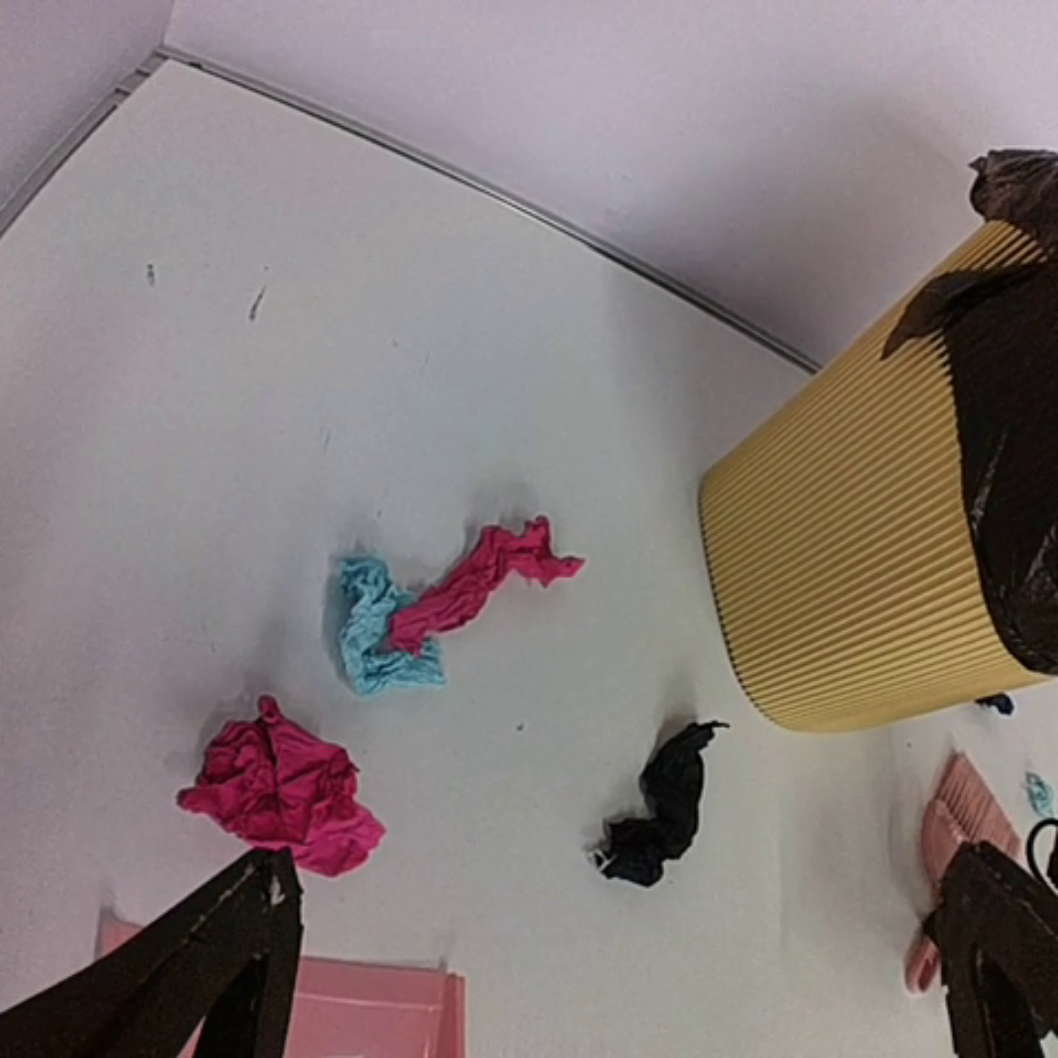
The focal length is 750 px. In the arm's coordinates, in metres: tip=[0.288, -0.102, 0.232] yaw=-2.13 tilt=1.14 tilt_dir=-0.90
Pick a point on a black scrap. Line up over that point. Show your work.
Black scrap: at (633, 854)
Going straight down, the gripper lands at: (281, 911)
Error right in the picture ≈ 0.157 m
Error up in the picture ≈ 0.044 m
Picture right, in the arm's axes = (cos(yaw), sin(yaw)) = (cos(-2.13), sin(-2.13)) = (-0.531, -0.848)
Picture up, in the arm's axes = (-sin(yaw), cos(yaw)) = (0.848, -0.531)
Move = error right × picture right + error up × picture up = 0.157 × (-0.531, -0.848) + 0.044 × (0.848, -0.531) = (-0.046, -0.157) m
New position = tip + move = (0.288, -0.102) + (-0.046, -0.157) = (0.242, -0.259) m
Distance to move = √((-0.046)² + (-0.157)²) = 0.164 m
Lined up already (within 0.02 m)? 0.164 ≥ 0.02, so no
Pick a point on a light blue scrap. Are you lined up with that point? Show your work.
Light blue scrap: at (373, 671)
Going straight down, the gripper lands at: (281, 911)
Error right in the picture ≈ 0.023 m
Error up in the picture ≈ 0.109 m
Picture right, in the arm's axes = (cos(yaw), sin(yaw)) = (cos(-2.13), sin(-2.13)) = (-0.531, -0.848)
Picture up, in the arm's axes = (-sin(yaw), cos(yaw)) = (0.848, -0.531)
Move = error right × picture right + error up × picture up = 0.023 × (-0.531, -0.848) + 0.109 × (0.848, -0.531) = (0.080, -0.077) m
New position = tip + move = (0.288, -0.102) + (0.080, -0.077) = (0.368, -0.179) m
Distance to move = √(0.080² + (-0.077)²) = 0.111 m
Lined up (within 0.02 m)? 0.111 ≥ 0.02, so no
